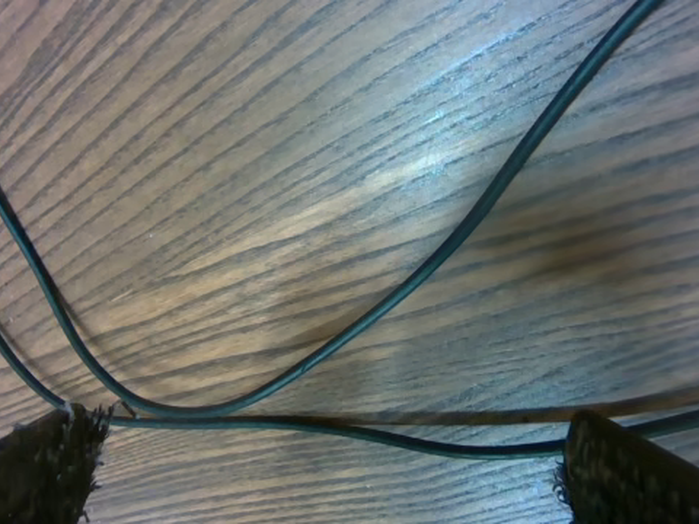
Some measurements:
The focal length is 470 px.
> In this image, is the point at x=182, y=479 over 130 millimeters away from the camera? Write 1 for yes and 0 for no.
1
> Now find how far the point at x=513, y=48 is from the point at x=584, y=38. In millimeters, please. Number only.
17
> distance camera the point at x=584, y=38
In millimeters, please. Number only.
123
